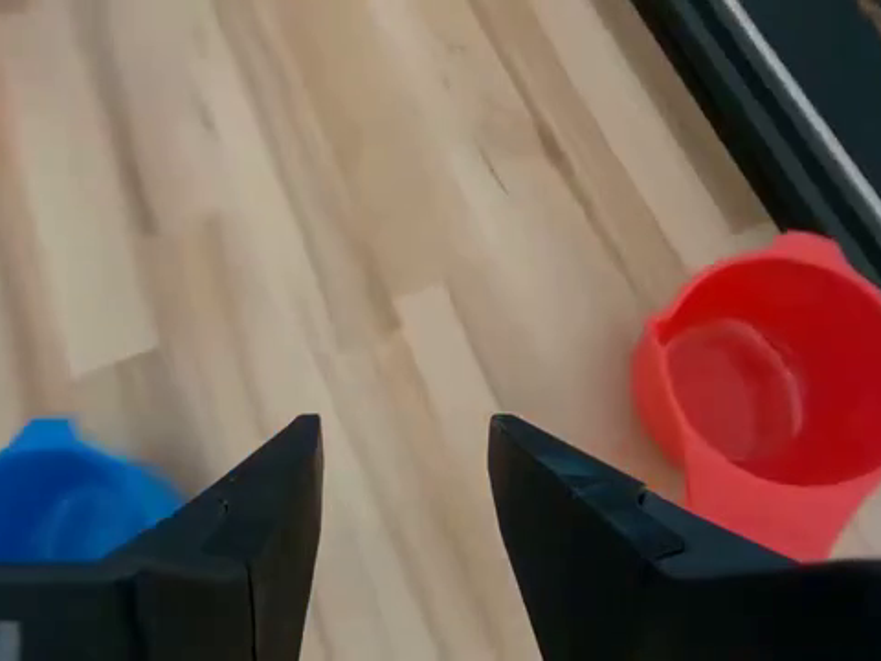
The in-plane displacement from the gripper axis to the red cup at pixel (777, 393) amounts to 15 centimetres right and 4 centimetres down.
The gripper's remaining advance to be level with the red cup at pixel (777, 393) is 10 centimetres.
